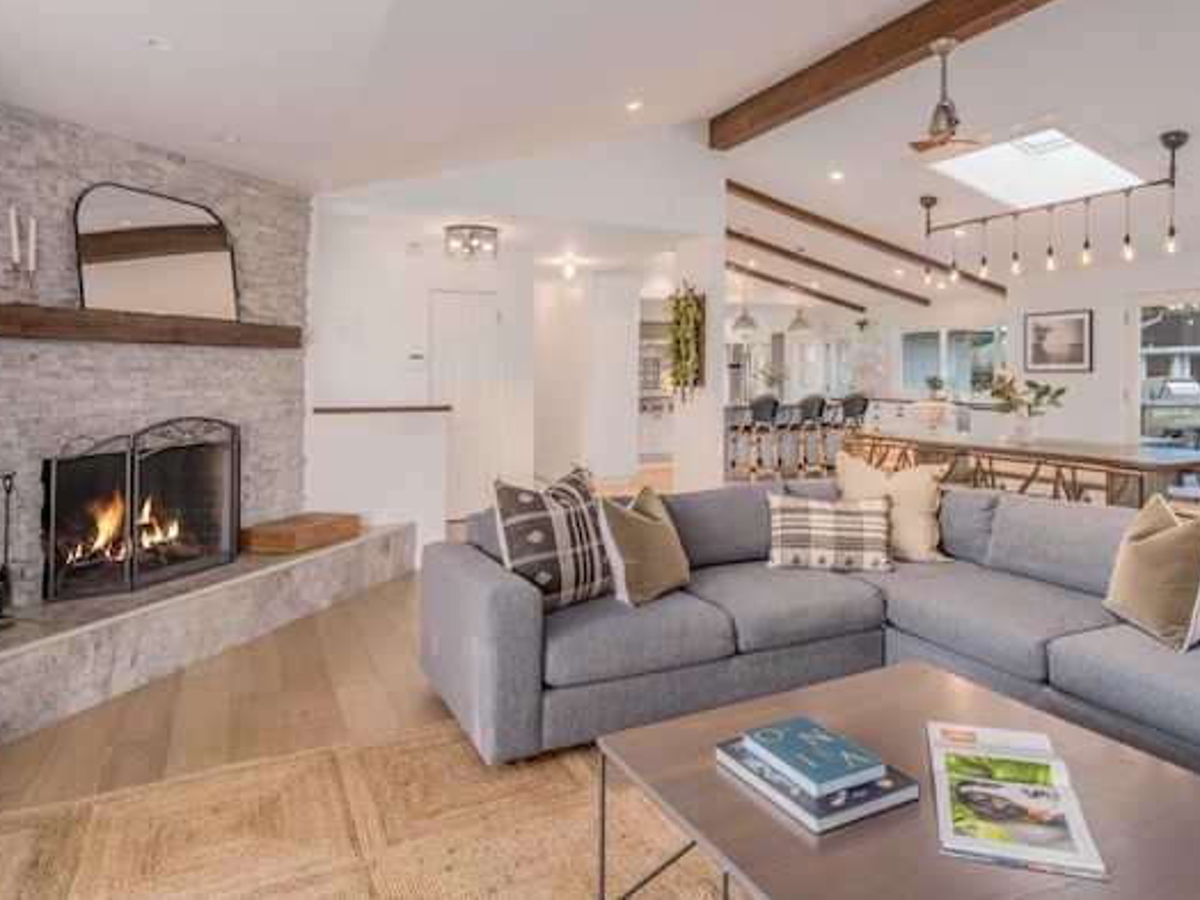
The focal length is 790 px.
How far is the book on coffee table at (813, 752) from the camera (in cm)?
161.5
